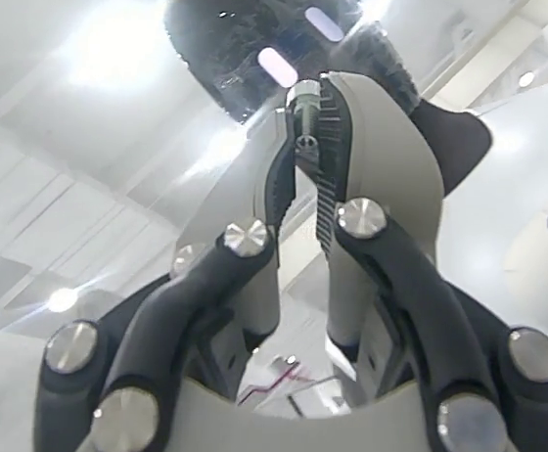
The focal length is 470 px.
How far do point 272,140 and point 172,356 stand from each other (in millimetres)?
56

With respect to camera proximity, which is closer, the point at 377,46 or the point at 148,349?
the point at 148,349

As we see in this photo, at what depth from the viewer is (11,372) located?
4.815 m

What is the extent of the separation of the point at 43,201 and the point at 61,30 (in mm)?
1456

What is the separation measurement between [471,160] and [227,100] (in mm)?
189

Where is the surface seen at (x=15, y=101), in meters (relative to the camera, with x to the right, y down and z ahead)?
(-1.830, -0.866, 3.265)

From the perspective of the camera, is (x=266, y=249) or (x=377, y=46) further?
(x=377, y=46)

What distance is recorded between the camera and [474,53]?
4.235m

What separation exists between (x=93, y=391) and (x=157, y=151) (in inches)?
157.31

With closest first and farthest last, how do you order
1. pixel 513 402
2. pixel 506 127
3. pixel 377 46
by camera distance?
pixel 513 402 < pixel 506 127 < pixel 377 46

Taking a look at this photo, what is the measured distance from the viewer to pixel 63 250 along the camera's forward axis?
14.192 feet

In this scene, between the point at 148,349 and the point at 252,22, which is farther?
the point at 252,22

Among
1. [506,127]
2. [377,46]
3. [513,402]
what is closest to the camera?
[513,402]

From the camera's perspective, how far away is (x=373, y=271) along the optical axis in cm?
8.6

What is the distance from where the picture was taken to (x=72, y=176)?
3.847 m

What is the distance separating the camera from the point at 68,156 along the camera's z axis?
3.737m

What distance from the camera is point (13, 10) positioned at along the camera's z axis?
9.571 ft

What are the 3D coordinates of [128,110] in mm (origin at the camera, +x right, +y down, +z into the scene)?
(-1096, -888, 3590)

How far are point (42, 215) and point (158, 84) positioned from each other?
5.011ft

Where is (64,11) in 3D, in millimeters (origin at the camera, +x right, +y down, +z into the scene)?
(-1438, -1453, 3021)

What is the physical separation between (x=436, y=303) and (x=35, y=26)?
3.660 metres

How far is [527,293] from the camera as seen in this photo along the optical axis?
0.241m

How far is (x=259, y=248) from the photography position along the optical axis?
8.8cm
